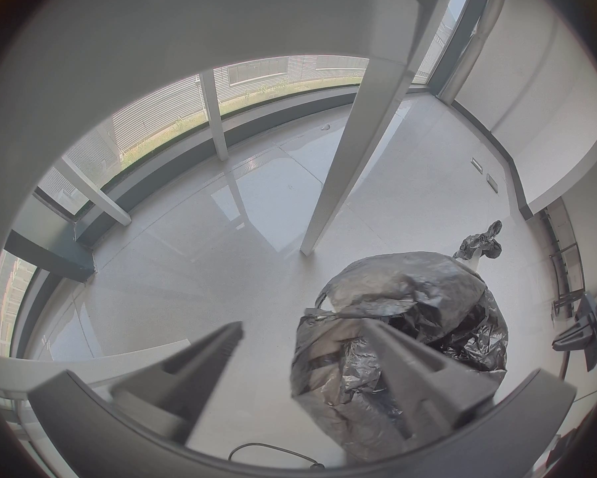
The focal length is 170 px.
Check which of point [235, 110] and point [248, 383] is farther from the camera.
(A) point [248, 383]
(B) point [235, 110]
B
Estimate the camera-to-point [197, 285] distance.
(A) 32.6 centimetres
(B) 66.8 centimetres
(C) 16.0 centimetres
A
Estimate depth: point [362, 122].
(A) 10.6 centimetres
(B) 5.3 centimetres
A
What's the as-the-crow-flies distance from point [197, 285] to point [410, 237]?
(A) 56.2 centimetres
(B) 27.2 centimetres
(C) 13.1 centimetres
A
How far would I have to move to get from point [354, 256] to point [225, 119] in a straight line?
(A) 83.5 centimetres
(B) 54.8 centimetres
B
